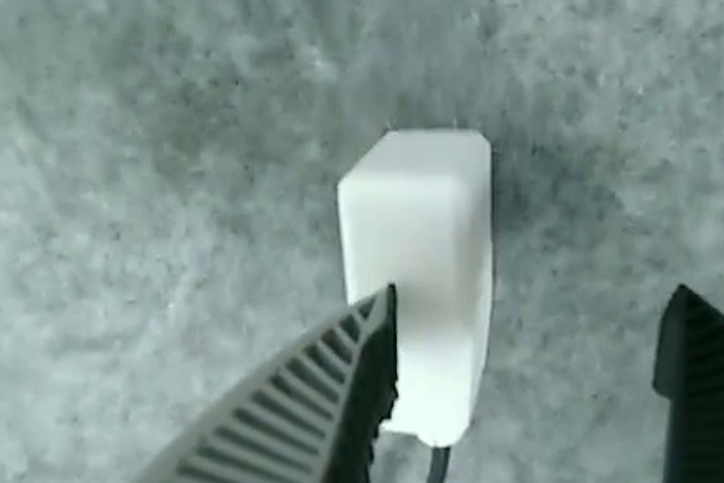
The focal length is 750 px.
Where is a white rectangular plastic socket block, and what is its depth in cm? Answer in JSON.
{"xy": [417, 196], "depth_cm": 10.9}
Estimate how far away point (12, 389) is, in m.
0.161
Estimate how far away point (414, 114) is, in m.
0.132
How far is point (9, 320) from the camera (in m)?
0.153
